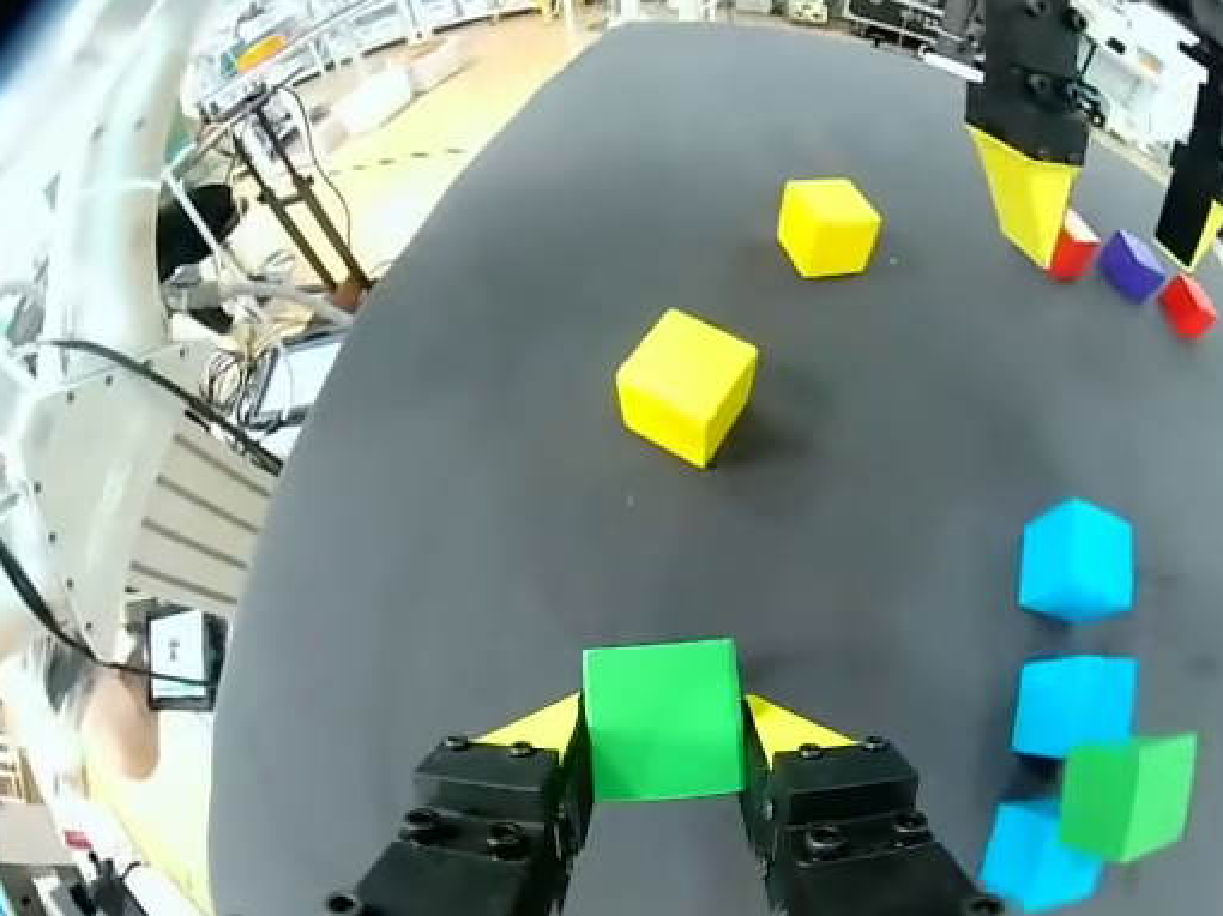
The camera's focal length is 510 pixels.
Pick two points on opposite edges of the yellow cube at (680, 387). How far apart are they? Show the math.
Real size: about 3.8 cm
Endpoints: (652, 439), (714, 328)
Size in pixels = sqrt((714 - 652)^2 + (439 - 328)^2) = 127 px
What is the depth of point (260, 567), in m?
0.149
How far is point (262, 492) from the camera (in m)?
0.382
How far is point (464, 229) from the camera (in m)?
0.203
